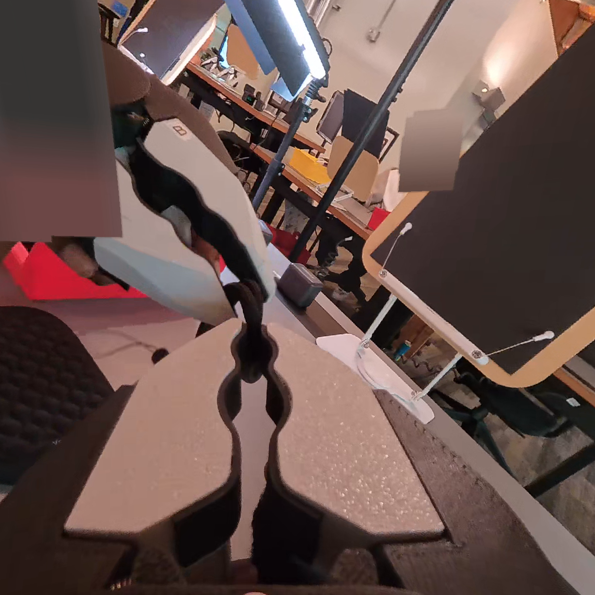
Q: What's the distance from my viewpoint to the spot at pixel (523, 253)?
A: The spot at pixel (523, 253) sits about 60.5 centimeters away.
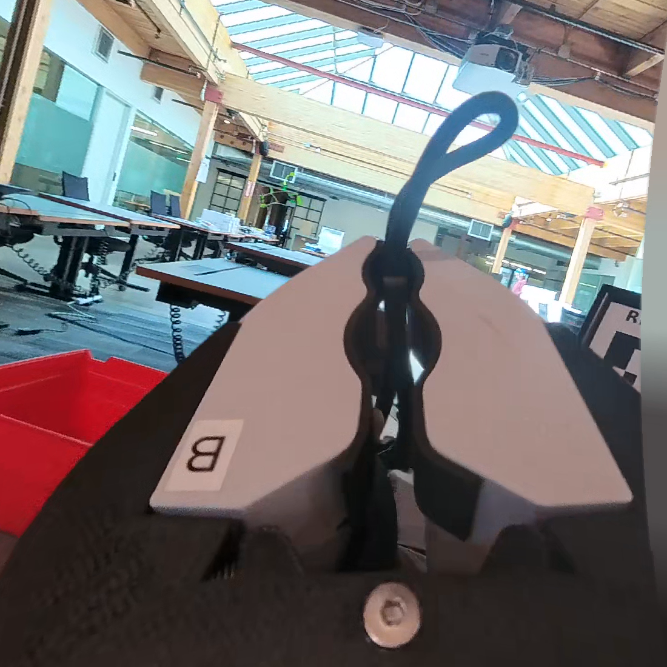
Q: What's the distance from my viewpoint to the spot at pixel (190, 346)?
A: The spot at pixel (190, 346) sits about 368.8 centimeters away.
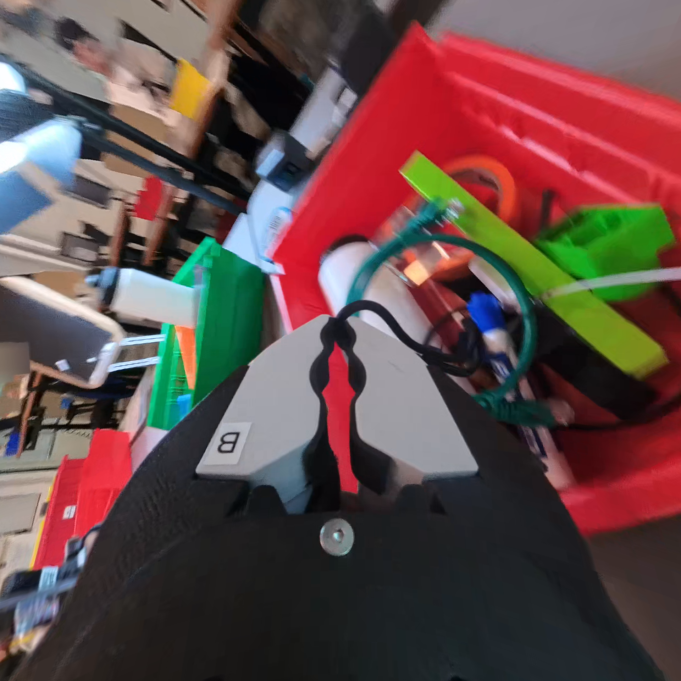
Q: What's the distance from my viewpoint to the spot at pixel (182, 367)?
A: The spot at pixel (182, 367) sits about 56.5 centimeters away.
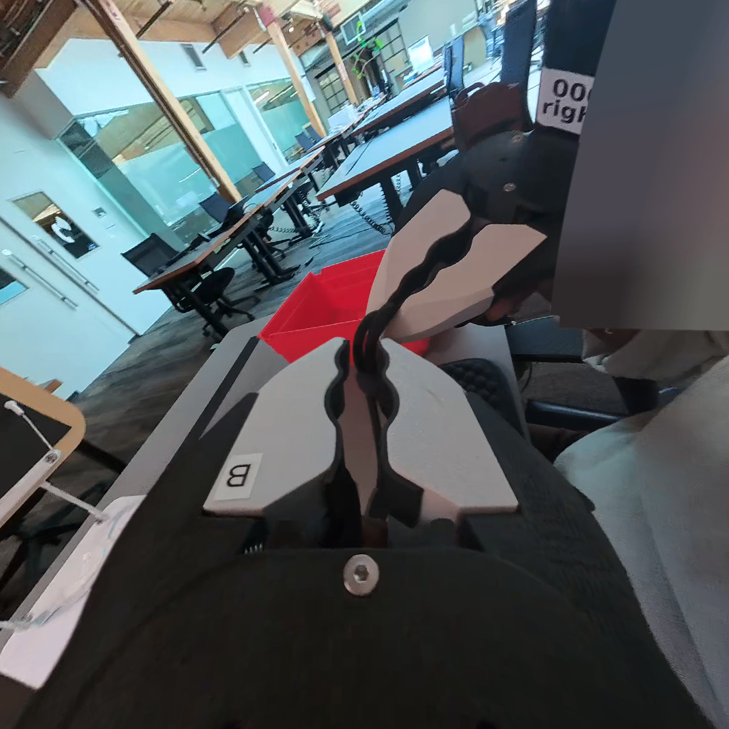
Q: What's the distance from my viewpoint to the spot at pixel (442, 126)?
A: The spot at pixel (442, 126) sits about 147.7 centimeters away.
